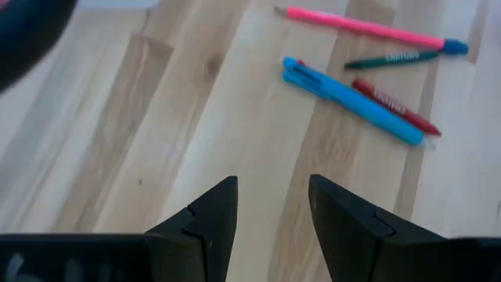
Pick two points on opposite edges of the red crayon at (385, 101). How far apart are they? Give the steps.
Physical size ≈ 8.9 cm
Edge pixels: (353, 80), (439, 136)
Size in the image = √((439 − 353)² + (136 − 80)²) = 103 px
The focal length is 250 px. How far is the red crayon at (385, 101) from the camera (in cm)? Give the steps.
Distance from the camera = focal length × physical size / size in the image = 250 × 8.9 / 103 = 21.6 cm
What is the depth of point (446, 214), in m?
0.213
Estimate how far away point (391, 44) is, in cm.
23.4
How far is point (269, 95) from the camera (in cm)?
21.8
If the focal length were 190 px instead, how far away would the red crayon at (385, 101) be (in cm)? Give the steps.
Distance from the camera = focal length × physical size / size in the image = 190 × 8.9 / 103 = 16.4 cm
